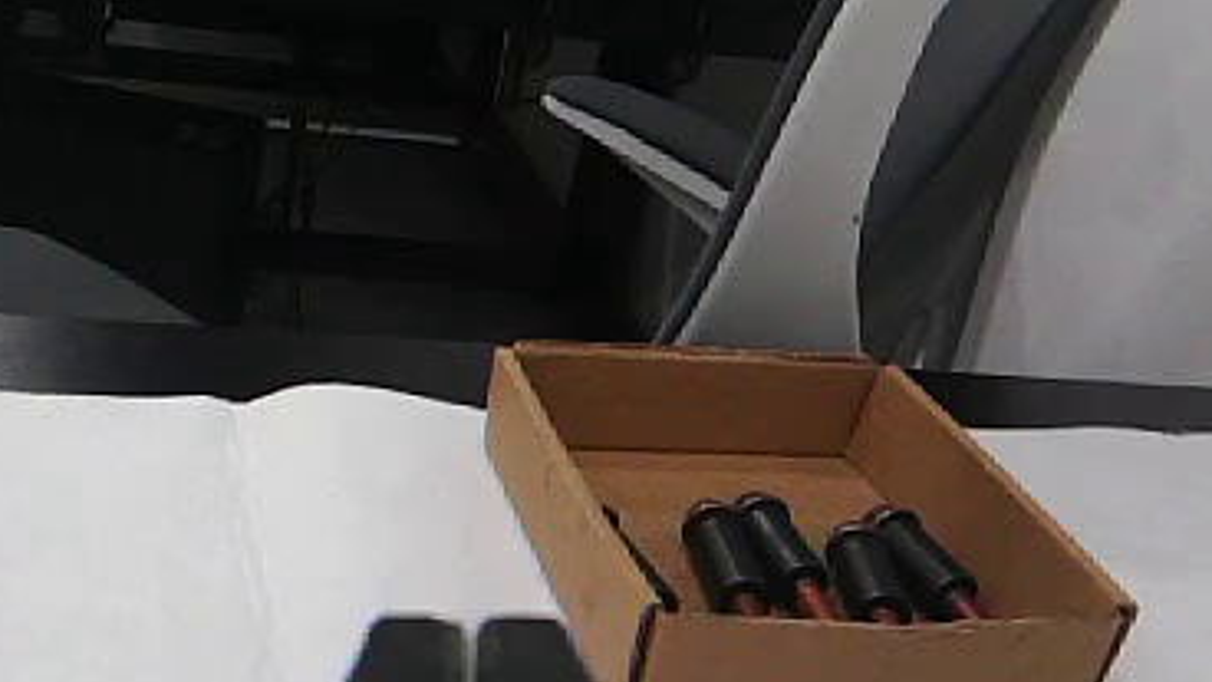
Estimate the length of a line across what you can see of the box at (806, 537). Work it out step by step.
True size ≈ 16.6 cm
Opposite edges: (531, 537), (1072, 537)
Size in pixels = 1072 − 531 = 541 px
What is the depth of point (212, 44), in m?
2.54
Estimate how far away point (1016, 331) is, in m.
1.43
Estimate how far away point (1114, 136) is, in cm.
131.4
